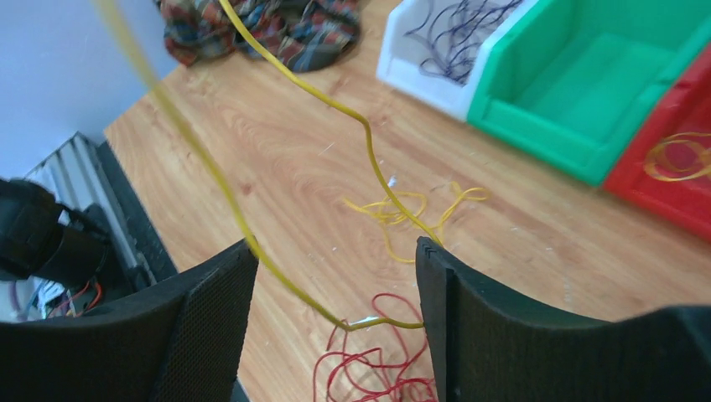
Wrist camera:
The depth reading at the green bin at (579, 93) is 33.3cm.
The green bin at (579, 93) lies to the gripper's right.
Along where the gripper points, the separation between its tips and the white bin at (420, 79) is 23.9cm.
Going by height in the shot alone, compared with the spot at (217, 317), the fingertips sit higher.
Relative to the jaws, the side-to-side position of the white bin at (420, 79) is 7.3cm right.
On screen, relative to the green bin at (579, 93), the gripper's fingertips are lower.
